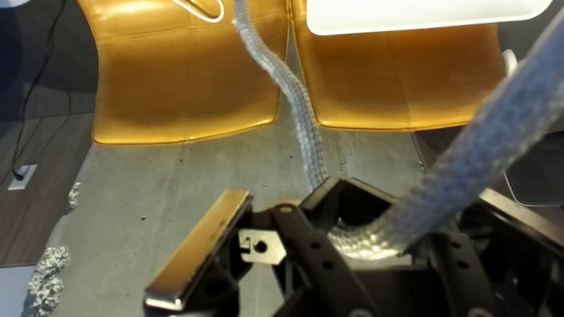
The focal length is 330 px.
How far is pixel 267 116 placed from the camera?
0.57 metres

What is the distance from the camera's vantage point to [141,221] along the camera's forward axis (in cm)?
63.4

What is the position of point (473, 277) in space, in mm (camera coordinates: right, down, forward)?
(47, 30, 82)

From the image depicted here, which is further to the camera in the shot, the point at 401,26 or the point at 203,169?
the point at 203,169

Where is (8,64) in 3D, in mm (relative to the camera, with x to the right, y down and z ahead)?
(-1316, -455, 1607)

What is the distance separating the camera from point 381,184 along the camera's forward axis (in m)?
0.63

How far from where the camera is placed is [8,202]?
59.91 inches

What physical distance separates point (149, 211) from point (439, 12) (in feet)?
2.09

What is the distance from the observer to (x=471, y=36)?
648 millimetres

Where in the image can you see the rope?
(470, 169)

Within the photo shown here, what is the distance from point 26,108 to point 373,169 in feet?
6.48

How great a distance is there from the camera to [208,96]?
62.8cm

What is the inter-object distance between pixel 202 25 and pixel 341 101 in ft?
1.13

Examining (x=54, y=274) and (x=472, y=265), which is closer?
(x=472, y=265)

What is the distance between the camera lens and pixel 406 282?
91mm

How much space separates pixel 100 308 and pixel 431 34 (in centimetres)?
78.2

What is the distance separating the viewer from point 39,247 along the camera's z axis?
1358 millimetres

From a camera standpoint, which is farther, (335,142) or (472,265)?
(335,142)
